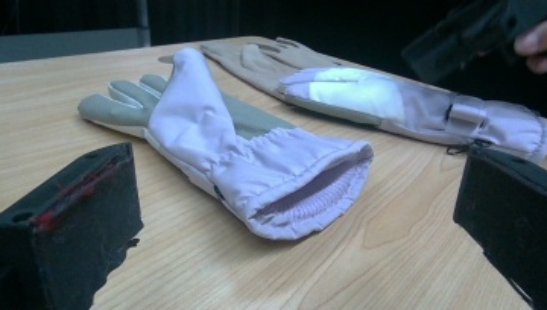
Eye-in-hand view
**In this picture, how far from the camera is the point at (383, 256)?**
Approximately 7.3 in.

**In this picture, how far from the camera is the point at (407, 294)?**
Approximately 6.5 in.

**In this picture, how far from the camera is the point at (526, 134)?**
Approximately 11.3 in.

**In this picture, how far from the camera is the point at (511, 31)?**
Approximately 10.5 in.

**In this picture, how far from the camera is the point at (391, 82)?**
Approximately 13.0 in.

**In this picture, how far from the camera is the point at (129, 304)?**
Approximately 5.7 in.

